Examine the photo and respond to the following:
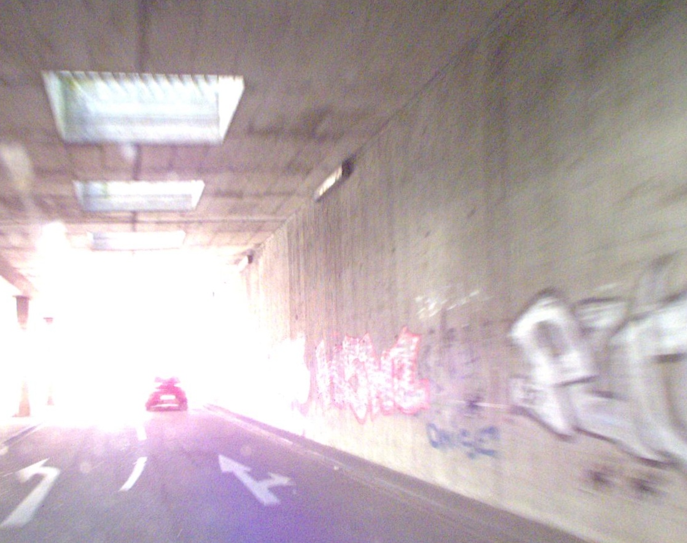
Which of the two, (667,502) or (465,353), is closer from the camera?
(667,502)

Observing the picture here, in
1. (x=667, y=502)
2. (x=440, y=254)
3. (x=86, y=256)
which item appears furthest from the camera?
(x=86, y=256)

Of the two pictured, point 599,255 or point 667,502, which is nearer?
point 667,502

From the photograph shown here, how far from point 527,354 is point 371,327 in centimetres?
373

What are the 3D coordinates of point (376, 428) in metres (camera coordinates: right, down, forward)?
(0.44, 2.41, 9.31)

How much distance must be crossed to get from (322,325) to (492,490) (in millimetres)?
5704

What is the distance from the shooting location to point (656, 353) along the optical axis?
15.8 ft

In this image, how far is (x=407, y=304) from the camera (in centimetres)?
852

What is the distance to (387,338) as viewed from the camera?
9070mm

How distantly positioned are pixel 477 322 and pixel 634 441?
225 centimetres

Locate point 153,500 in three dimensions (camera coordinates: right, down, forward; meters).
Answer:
(-2.37, 2.80, 6.83)

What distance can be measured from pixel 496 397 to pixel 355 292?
13.4 ft

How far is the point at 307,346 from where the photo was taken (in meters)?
12.6

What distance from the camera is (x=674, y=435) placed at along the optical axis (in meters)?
4.61

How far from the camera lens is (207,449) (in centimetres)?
1160

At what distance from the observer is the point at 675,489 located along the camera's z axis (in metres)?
4.57

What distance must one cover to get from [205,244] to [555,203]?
11199mm

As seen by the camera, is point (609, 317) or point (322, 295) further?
point (322, 295)

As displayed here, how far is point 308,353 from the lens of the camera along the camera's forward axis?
41.2 ft

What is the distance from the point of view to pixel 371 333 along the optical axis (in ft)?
31.5

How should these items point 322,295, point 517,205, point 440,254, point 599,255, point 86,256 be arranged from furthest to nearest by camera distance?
1. point 86,256
2. point 322,295
3. point 440,254
4. point 517,205
5. point 599,255

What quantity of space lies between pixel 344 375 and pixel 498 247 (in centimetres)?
466

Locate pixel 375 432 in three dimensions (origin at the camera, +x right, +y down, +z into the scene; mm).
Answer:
(436, 2481, 9308)
